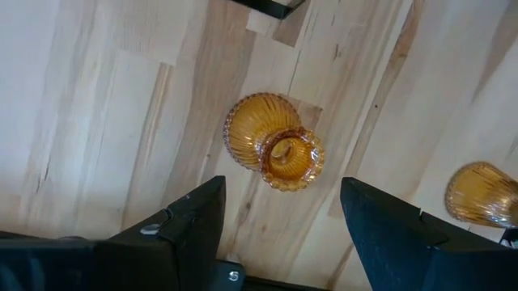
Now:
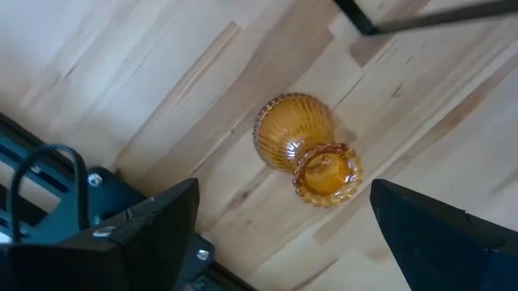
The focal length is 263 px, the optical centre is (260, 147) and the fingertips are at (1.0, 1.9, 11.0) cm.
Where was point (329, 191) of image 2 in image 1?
[303, 171]
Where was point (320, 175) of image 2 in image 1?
[289, 160]
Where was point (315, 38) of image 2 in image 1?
[239, 42]
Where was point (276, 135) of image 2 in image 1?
[244, 142]
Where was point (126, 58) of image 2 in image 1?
[88, 136]
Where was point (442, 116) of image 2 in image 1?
[389, 54]
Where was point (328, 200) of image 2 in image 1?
[303, 181]
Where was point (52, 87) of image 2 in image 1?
[38, 190]
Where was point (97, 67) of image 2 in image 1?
[68, 155]
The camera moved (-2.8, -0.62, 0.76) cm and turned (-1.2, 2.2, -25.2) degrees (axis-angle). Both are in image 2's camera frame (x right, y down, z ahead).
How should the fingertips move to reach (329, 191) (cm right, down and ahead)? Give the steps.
Match in image 1: (303, 171)
Lens distortion: small
Without the rotation = (303, 171) rotated by (1.2, -2.2, 25.2) degrees = (280, 179)
Parallax in x = 280 - 329 = -49 px
Pixels from centre = 280 - 260 = 20 px
Depth = (focal length × move right - pixels from centre × move ahead) / parallax = (263 × (-2.8) - 20 × 0.76) / (-49) = (-736.4 - 15.2) / (-49) = -751.6 / (-49) = 15.3 cm
Right of the camera = (x - centre x) × depth / focal length = (329 - 260) × 15.3 / 263 = 4.0 cm
Down from the camera = (y - centre y) × depth / focal length = (191 - 147) × 15.3 / 263 = 2.6 cm
From the fingertips = (right, down, depth) - fingertips = (4.0, 2.6, 15.3) - (1.0, 1.9, 11.0) = (3.0, 0.7, 4.3) cm
Between the fingers? no
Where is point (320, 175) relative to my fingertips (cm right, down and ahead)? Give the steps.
Match in image 1: (289, 160)
Lens distortion: small
Without the rotation = (289, 160) rotated by (1.2, -2.2, 25.2) degrees = (272, 164)
Parallax in x = 272 - 320 = -48 px
Pixels from centre = 272 - 260 = 12 px
Depth = (focal length × move right - pixels from centre × move ahead) / parallax = (263 × (-2.8) - 12 × 0.76) / (-48) = (-736.4 - 9.12) / (-48) = -745.52 / (-48) = 15.5 cm
Right of the camera = (x - centre x) × depth / focal length = (320 - 260) × 15.5 / 263 = 3.5 cm
Down from the camera = (y - centre y) × depth / focal length = (175 - 147) × 15.5 / 263 = 1.7 cm
From the fingertips = (right, down, depth) - fingertips = (3.5, 1.7, 15.5) - (1.0, 1.9, 11.0) = (2.5, -0.2, 4.5) cm
Between the fingers? no
